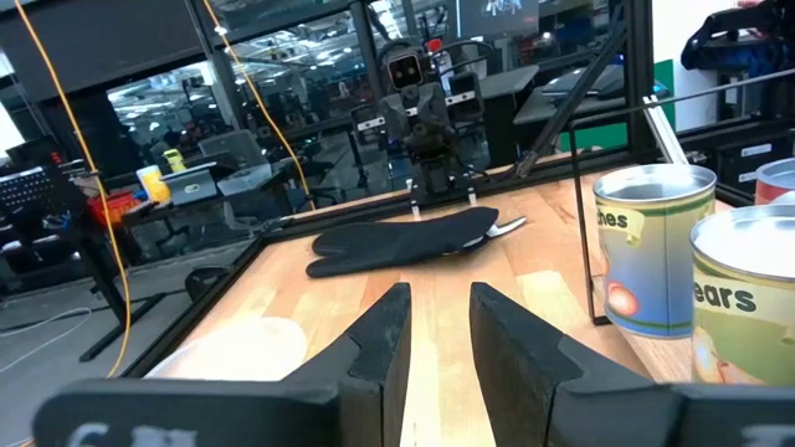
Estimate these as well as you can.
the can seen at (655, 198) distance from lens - 23.3 centimetres.
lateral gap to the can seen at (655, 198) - 13.8 centimetres right.
